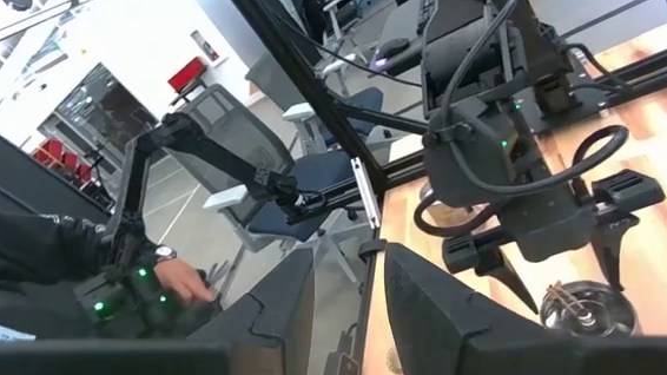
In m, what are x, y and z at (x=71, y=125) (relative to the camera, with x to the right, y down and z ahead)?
(-3.224, -0.762, 4.538)

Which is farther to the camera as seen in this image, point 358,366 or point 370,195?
point 370,195

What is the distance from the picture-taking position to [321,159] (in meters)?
1.913

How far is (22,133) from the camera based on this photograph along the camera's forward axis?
414.7 centimetres

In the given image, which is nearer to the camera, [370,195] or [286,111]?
[370,195]

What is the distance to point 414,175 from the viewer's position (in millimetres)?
830

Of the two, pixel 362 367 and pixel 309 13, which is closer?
pixel 362 367

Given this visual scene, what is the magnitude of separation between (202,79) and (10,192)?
366.0 cm

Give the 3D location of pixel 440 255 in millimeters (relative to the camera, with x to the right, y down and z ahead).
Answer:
(176, 112, 638)

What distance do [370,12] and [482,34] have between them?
4.483m

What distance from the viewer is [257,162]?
80.25 inches

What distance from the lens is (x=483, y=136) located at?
27.7cm

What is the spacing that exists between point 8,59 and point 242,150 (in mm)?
3874

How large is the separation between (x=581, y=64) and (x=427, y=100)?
553 mm

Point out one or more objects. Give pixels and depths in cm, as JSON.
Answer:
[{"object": "silver holder", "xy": [583, 308], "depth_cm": 36.8}]

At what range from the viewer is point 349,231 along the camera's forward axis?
1.940 meters

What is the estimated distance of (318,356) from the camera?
1660 mm

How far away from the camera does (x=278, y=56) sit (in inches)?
28.30
